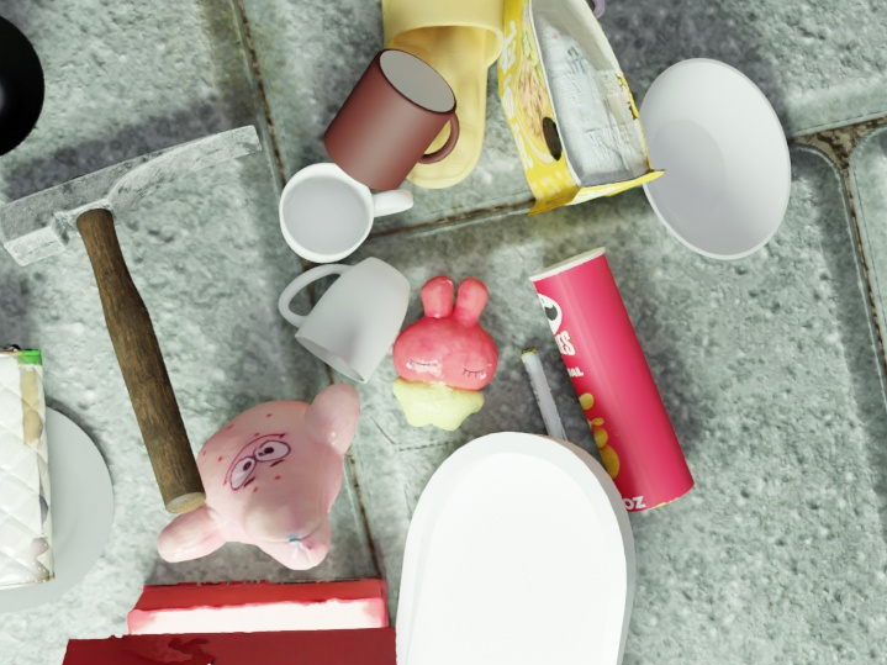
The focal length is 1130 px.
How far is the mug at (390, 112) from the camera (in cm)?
88.9
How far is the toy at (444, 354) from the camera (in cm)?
96.8
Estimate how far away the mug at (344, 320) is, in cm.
95.1
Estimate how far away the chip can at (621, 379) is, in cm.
97.7
